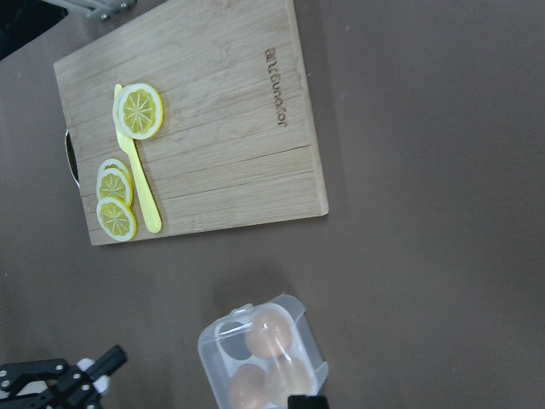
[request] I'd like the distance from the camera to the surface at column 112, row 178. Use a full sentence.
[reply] The distance from the camera to the surface at column 112, row 178 is 18.3 inches.
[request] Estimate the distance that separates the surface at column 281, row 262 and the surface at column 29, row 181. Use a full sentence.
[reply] The surface at column 281, row 262 and the surface at column 29, row 181 sit about 17.1 inches from each other.
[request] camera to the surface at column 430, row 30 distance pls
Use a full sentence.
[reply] The distance from the camera to the surface at column 430, row 30 is 12.1 inches.
